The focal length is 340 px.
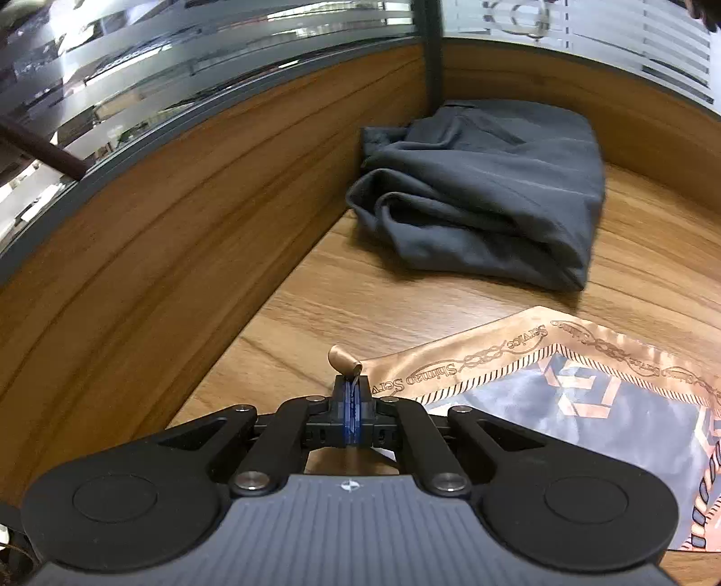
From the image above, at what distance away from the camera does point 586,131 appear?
29.2cm

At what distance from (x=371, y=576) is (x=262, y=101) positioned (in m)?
0.218

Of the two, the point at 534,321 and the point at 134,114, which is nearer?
the point at 134,114

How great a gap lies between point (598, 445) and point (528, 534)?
13.9cm

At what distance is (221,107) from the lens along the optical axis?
0.486 ft

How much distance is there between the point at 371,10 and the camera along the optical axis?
241 millimetres

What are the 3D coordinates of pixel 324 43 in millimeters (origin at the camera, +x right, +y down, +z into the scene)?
(-24, -202, 208)

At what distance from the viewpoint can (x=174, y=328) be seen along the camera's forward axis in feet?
0.550

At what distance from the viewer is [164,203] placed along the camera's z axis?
14.2cm

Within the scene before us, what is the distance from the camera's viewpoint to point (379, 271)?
23.8 centimetres

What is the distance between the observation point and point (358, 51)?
0.767 feet

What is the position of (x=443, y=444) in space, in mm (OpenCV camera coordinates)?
(21, 35, 74)

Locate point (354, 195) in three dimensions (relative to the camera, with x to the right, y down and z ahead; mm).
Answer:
(0, -75, 237)

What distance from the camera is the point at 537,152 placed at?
0.266 metres

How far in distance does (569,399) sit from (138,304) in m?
0.234

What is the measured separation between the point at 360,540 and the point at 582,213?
0.802 ft

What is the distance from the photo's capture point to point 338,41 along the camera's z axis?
0.220 metres

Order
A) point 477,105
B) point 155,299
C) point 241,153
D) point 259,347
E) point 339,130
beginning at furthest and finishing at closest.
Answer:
point 477,105
point 339,130
point 259,347
point 241,153
point 155,299

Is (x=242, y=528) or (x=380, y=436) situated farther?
(x=380, y=436)

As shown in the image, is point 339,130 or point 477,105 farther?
point 477,105

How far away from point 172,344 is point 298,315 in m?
0.084

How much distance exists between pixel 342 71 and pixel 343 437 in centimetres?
26.2

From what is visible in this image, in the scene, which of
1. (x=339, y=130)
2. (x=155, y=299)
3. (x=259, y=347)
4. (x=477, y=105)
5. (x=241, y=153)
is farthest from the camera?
(x=477, y=105)
